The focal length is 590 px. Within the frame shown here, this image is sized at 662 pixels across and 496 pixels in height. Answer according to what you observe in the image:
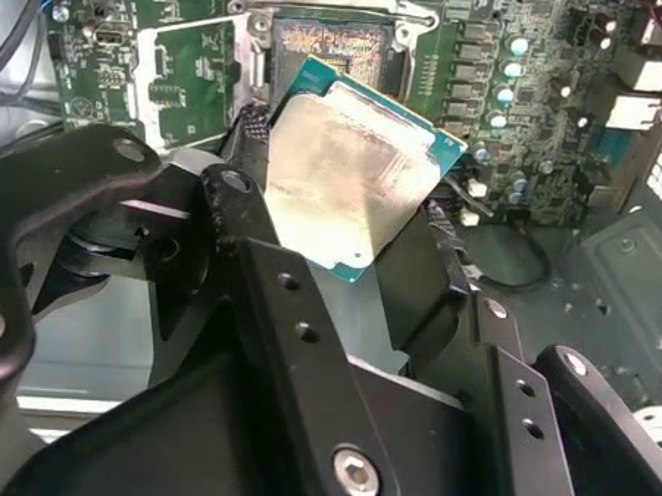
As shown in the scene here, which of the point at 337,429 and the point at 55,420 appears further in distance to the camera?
the point at 55,420

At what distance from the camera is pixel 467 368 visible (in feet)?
0.340

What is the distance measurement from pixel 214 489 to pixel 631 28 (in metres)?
0.301

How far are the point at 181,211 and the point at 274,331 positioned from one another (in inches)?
1.59

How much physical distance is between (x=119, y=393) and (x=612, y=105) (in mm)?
260

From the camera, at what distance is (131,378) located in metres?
0.238

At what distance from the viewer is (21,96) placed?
0.314 metres

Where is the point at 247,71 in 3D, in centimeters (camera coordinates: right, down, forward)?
(-4.2, -8.8, 28.7)

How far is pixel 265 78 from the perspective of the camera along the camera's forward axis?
293 mm

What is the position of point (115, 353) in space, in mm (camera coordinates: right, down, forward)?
(-93, 46, 250)

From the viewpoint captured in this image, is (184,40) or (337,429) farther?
(184,40)

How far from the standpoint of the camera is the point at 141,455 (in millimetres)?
61

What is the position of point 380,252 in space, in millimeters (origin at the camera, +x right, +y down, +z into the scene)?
(13, 1, 155)

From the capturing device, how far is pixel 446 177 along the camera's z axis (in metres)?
0.335

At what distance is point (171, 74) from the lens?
0.970ft

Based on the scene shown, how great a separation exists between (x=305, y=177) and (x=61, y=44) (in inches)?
8.32

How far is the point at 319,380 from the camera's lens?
0.237ft

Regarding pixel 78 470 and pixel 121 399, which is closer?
pixel 78 470

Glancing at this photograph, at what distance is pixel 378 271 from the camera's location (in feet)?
0.510

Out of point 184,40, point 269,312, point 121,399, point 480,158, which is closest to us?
point 269,312

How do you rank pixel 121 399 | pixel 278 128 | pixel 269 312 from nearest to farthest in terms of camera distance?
1. pixel 269 312
2. pixel 278 128
3. pixel 121 399

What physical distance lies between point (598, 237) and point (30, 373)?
0.909ft

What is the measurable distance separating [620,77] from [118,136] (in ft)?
0.884
